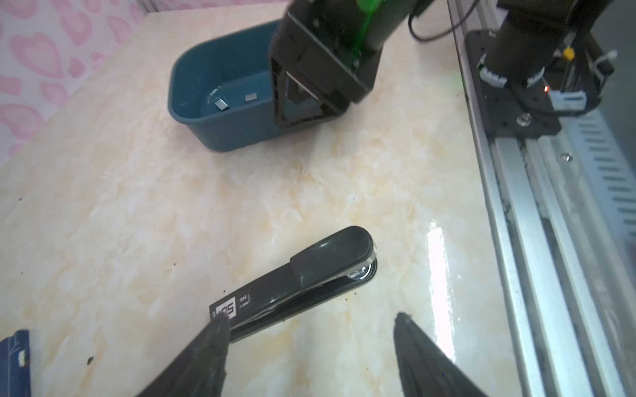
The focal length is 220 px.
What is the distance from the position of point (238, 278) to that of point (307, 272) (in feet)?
0.316

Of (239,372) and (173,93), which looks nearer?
(239,372)

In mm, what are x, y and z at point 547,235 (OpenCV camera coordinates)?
(221, 32, 207)

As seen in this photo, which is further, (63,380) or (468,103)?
(468,103)

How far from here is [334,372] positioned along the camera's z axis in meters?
0.181

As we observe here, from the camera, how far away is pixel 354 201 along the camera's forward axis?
0.817ft

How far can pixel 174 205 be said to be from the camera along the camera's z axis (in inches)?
11.09

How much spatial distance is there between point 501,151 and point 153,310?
407 mm

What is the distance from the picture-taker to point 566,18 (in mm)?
201

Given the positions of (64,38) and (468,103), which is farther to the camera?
(64,38)

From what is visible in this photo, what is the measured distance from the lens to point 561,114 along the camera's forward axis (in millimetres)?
244

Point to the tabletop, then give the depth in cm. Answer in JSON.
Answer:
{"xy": [436, 275], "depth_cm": 20.3}

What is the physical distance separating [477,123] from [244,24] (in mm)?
487

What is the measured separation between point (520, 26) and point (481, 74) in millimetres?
59

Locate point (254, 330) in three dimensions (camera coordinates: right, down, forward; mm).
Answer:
(-50, 112, 201)

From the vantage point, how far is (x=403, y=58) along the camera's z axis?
352mm

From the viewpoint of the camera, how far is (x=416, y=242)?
0.219m

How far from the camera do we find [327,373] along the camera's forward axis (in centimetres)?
18.1
